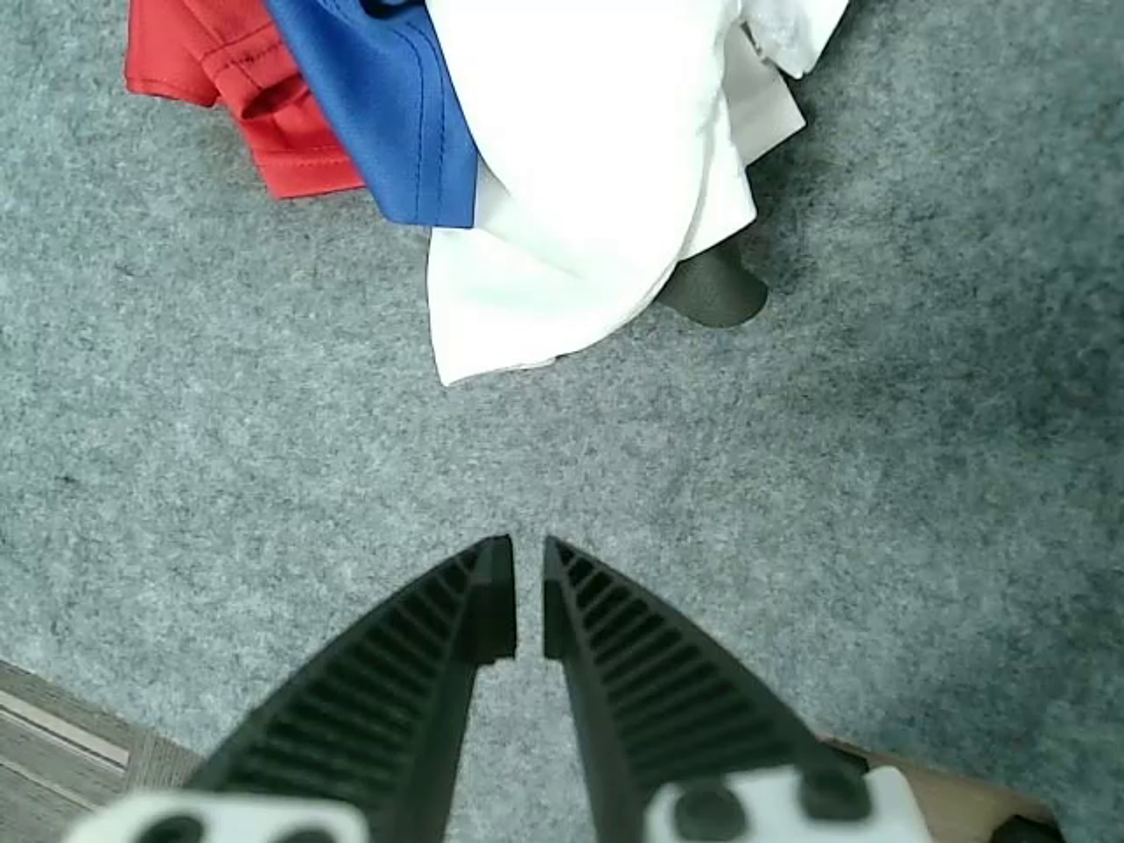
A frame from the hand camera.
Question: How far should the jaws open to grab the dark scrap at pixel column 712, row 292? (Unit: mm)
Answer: 21

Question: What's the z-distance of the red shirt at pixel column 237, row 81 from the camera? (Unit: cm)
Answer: 23.0

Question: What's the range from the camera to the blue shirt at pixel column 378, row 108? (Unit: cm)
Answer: 21.0

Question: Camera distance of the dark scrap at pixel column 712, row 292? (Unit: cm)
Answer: 18.9

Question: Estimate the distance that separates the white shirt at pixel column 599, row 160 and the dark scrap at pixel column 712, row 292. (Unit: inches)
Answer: 1.6

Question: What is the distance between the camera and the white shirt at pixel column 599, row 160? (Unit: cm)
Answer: 17.8

